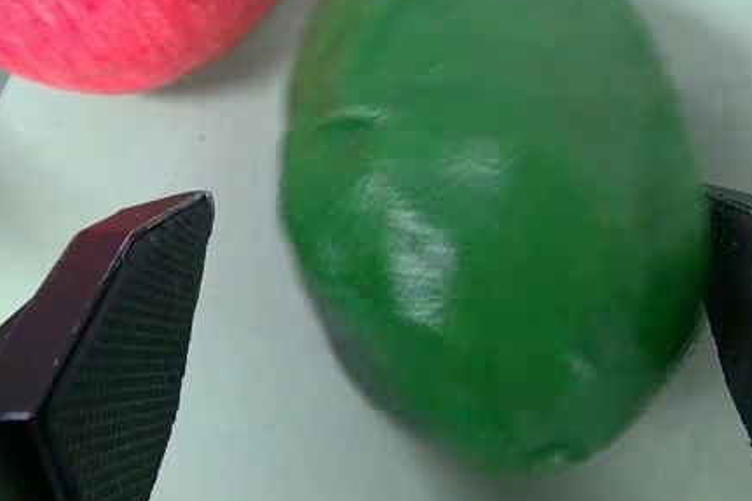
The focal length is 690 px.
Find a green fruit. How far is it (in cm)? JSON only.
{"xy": [494, 206], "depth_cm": 7.2}
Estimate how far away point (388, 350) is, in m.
0.076
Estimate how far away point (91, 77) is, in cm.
12.0
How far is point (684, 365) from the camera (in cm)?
10.0
